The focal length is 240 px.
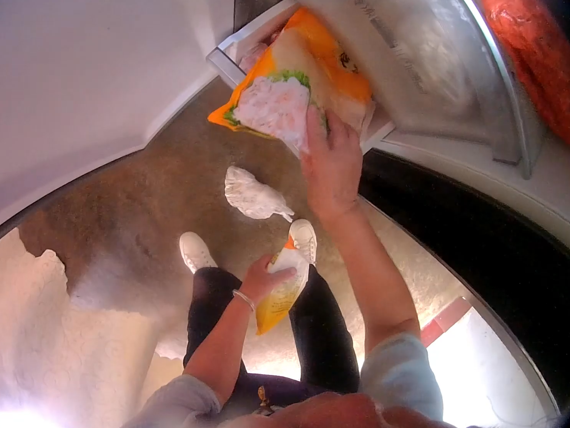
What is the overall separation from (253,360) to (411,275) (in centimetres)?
93.0

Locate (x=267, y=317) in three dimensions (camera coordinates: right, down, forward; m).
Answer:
(-0.033, 0.221, 0.475)

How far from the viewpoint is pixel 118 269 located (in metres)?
0.767

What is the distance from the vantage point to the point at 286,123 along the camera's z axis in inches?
10.93

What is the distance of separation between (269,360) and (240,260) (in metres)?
0.711

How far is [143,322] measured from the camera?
477 millimetres

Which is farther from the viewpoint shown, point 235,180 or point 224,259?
point 224,259

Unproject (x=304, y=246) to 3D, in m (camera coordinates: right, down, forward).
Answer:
(0.066, 0.107, 0.777)

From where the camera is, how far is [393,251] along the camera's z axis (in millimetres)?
956

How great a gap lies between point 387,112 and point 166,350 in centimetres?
123.4

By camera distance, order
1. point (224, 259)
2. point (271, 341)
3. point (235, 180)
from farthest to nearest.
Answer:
1. point (271, 341)
2. point (224, 259)
3. point (235, 180)

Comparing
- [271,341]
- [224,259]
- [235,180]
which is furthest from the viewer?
[271,341]

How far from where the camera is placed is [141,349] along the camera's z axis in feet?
1.402

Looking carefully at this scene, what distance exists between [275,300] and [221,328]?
13.2 cm

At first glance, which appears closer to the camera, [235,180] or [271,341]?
[235,180]

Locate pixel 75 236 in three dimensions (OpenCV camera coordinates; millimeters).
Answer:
(-828, 84, 663)

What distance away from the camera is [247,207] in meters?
0.695

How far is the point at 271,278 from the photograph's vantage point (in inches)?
18.63

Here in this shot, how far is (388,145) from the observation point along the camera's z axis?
0.391m

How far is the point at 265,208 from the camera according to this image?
2.300ft

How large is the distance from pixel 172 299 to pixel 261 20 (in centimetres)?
98.3

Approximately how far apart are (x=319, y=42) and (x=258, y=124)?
0.203 metres
